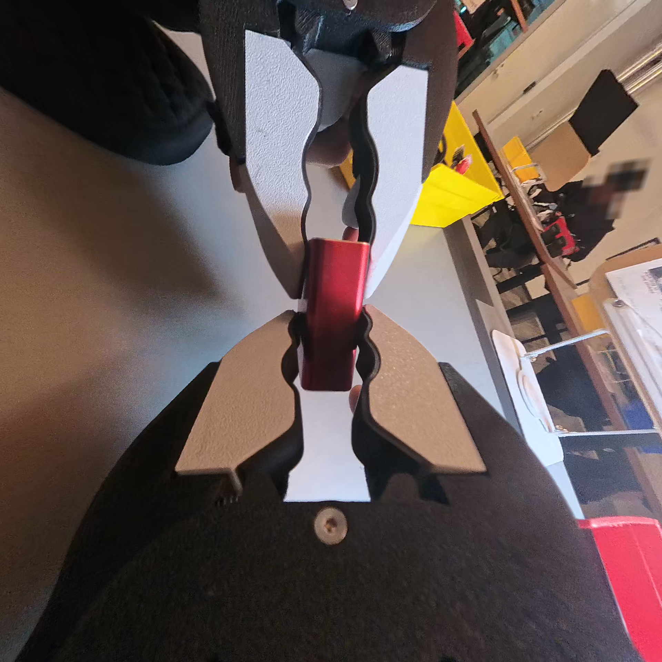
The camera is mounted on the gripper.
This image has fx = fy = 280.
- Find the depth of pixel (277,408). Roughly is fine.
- 8cm
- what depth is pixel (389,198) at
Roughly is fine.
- 12cm
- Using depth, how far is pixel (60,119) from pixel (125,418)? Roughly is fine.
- 17cm
